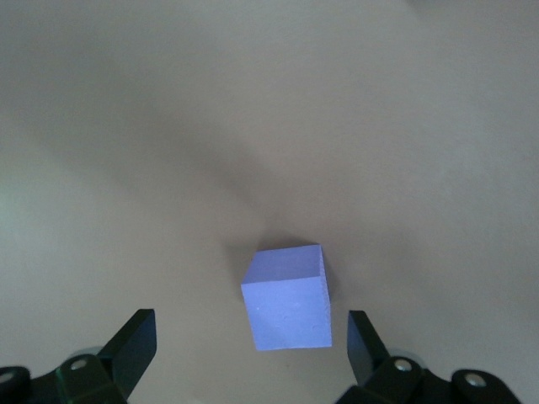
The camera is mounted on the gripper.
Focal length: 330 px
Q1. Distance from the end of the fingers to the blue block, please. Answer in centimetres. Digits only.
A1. 6.9

